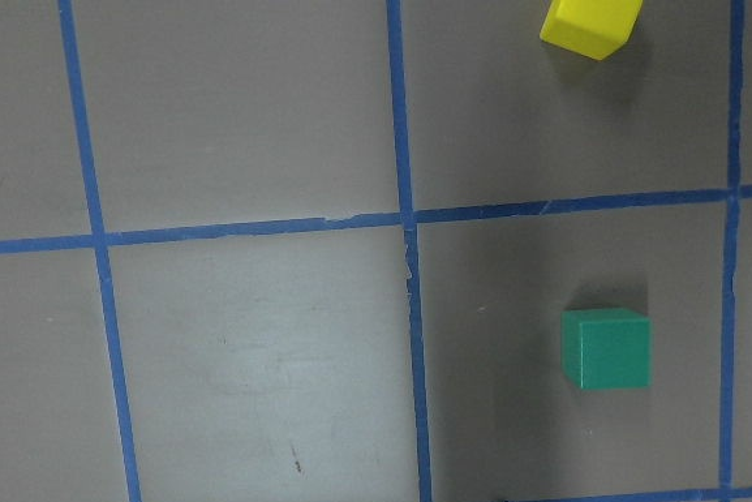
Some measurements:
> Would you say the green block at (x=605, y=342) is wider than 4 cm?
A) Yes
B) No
A) Yes
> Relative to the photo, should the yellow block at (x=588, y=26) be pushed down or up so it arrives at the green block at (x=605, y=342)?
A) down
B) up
A) down
